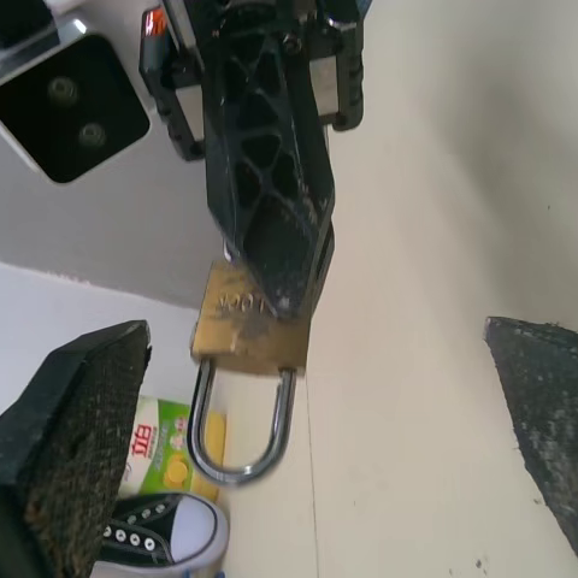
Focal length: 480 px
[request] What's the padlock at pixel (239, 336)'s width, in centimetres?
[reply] 2
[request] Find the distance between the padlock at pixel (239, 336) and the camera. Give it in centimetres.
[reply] 9
